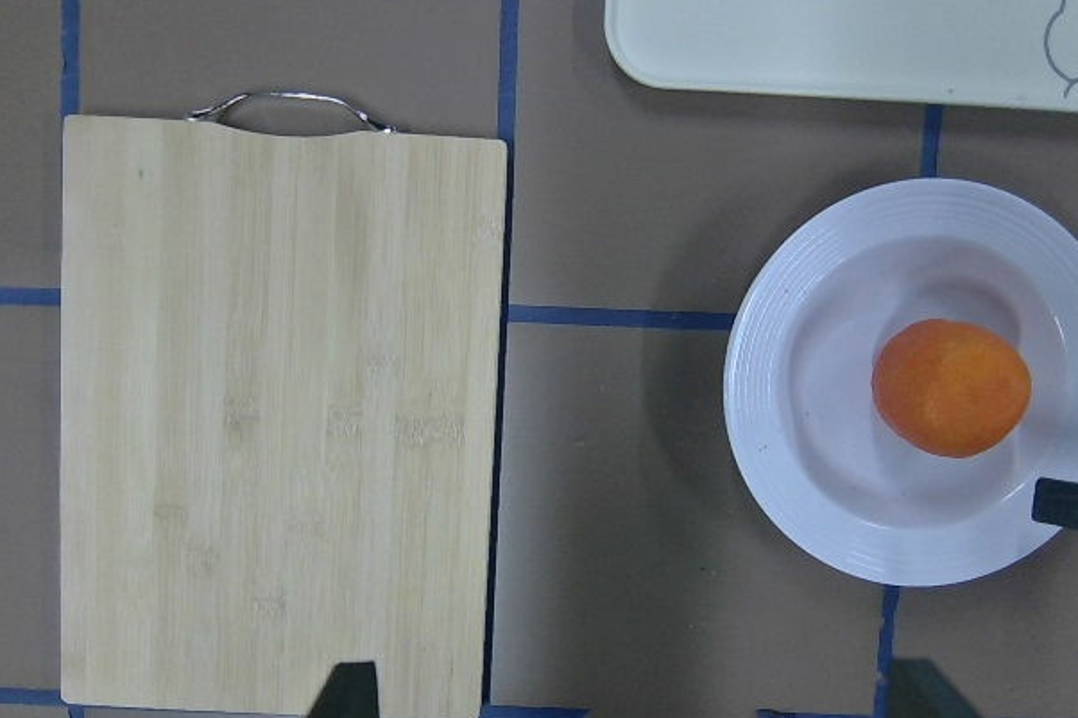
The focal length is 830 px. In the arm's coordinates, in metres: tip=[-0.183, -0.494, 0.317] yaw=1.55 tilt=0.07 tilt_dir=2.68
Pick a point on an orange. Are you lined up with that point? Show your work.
Orange: at (951, 382)
Spot straight below the gripper: (569, 457)
Gap right in the image ≈ 0.187 m
Gap up in the image ≈ 0.043 m
Image right, in the arm's axes = (cos(yaw), sin(yaw)) = (cos(1.55), sin(1.55)) = (0.021, 1.000)
Image up, in the arm's axes = (-sin(yaw), cos(yaw)) = (-1.000, 0.021)
Move = gap right × image right + gap up × image up = 0.187 × (0.021, 1.000) + 0.043 × (-1.000, 0.021) = (-0.039, 0.188) m
New position = tip + move = (-0.183, -0.494) + (-0.039, 0.188) = (-0.222, -0.306) m
Distance to move = √((-0.039)² + 0.188²) = 0.192 m
Lined up (within 0.02 m)? 0.192 ≥ 0.02, so no
